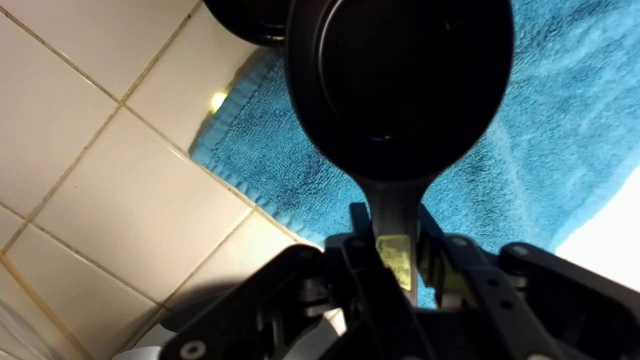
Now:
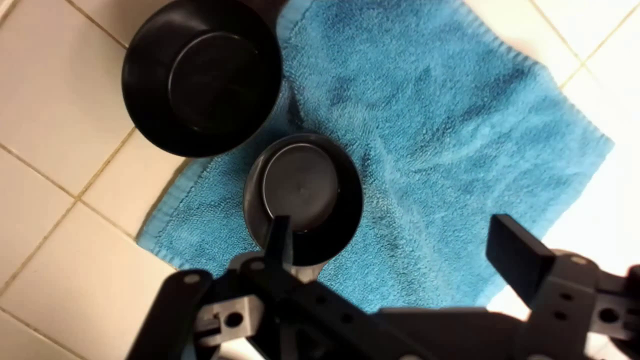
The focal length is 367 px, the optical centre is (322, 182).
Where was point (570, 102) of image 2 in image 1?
out of view
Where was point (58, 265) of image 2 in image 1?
[101, 180]
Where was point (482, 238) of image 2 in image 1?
[570, 165]
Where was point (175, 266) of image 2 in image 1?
[232, 185]
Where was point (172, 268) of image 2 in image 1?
[228, 187]
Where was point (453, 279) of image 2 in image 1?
[533, 211]
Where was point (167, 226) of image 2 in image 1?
[225, 137]
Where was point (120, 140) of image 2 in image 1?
[171, 33]
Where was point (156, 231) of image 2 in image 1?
[213, 143]
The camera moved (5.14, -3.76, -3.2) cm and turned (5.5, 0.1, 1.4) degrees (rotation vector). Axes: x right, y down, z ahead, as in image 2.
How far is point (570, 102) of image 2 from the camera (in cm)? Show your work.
In image 1: out of view, so can't triangulate
Depth by eye: about 28.4 cm
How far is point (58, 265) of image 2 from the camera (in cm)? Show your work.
In image 1: (101, 180)
Lens distortion: small
Corrected for the turn = (101, 180) rotated by (-5.5, -0.1, -1.4) degrees = (100, 221)
Disparity in y = 221 - 265 = -44 px
Pixels from centre = 221 - 182 = 39 px
Depth = (focal length * move down - pixels from centre * move ahead) / disparity = (367 * (-3.76) - 39 * (-3.2)) / (-44) = (-1379.92 - (-124.8)) / (-44) = -1255.12 / (-44) = 28.5 cm
